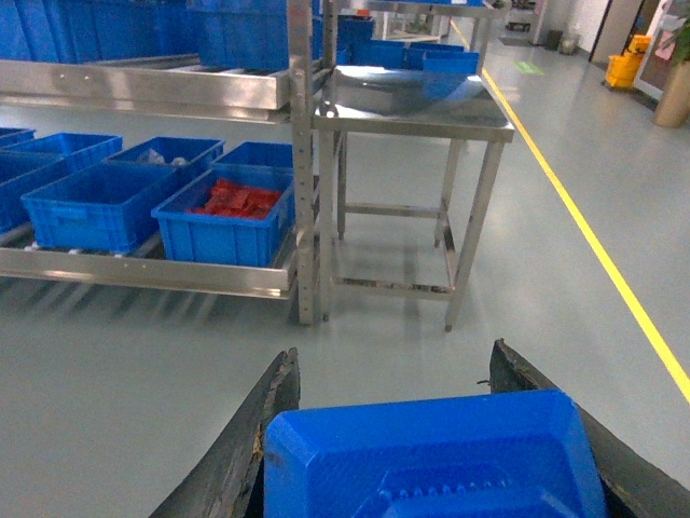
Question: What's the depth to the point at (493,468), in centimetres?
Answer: 6.1 cm

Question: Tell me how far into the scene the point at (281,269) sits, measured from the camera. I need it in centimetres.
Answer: 130.4 cm

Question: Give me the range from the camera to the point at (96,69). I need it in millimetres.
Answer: 972 mm

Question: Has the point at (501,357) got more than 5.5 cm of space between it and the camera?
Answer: Yes

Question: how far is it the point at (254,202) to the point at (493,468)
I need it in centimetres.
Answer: 157.6 cm

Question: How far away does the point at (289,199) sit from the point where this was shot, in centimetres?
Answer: 146.6 cm

